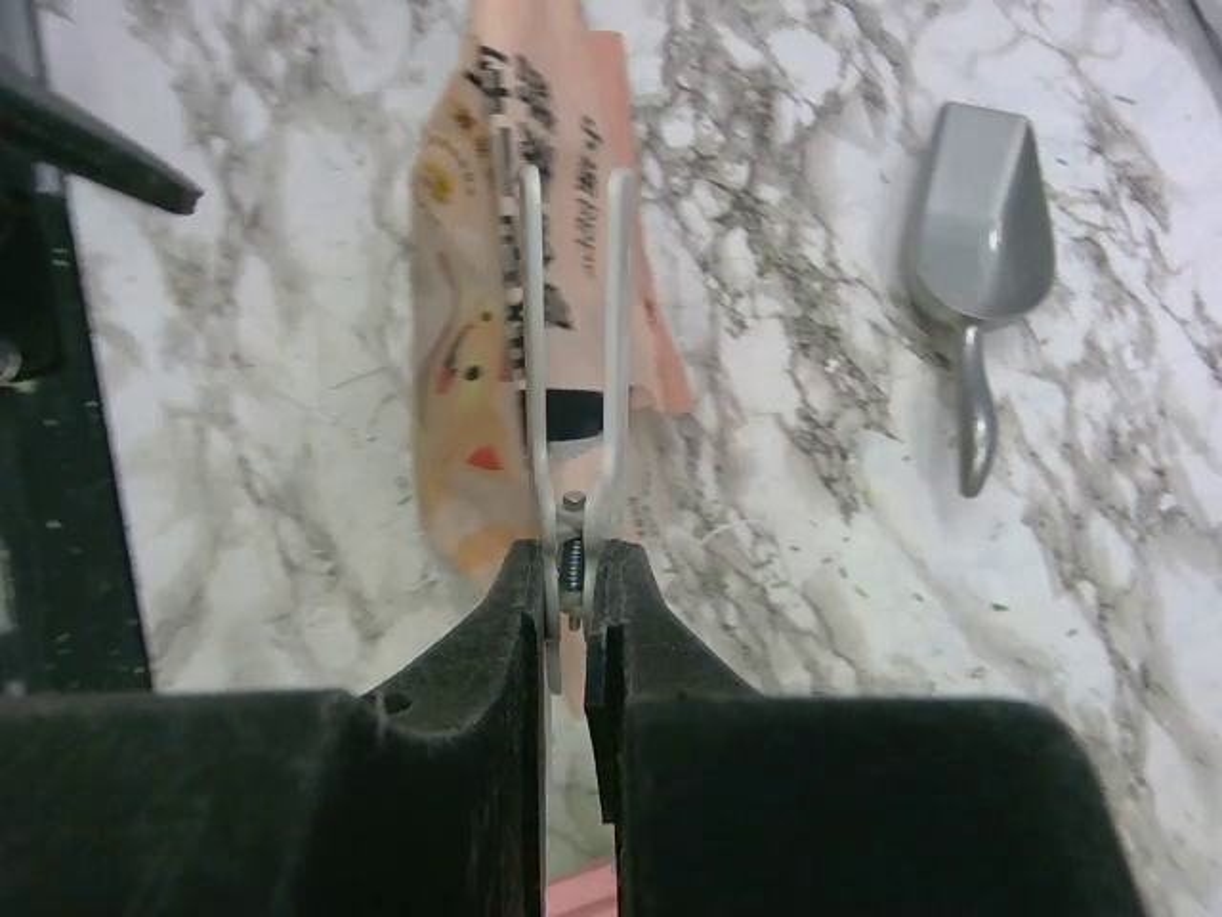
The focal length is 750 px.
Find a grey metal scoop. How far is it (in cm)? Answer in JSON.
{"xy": [978, 247], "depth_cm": 45.0}
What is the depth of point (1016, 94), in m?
0.472
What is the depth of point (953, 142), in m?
0.435
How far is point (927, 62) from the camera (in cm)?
47.4
